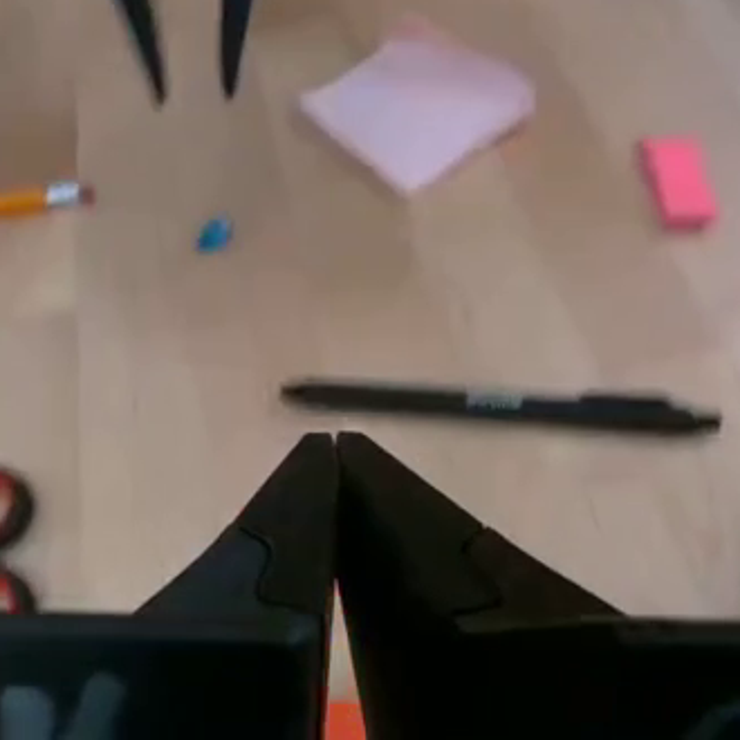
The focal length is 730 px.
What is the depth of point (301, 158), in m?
0.330
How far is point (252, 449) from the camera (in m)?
0.256
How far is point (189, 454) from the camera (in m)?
0.258
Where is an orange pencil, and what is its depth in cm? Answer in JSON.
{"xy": [66, 193], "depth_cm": 32.8}
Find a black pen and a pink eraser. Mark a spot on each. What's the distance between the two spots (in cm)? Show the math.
Black pen: pixel (599, 411), depth: about 24.1 cm
Pink eraser: pixel (673, 164), depth: about 29.6 cm
Difference across the image: about 11.1 cm
Depth difference = 29.6 - 24.1 = 5.5 cm
Total distance = sqrt(difference across the image^2 + depth difference^2) = sqrt(11.1^2 + 5.5^2) = 12.4 cm
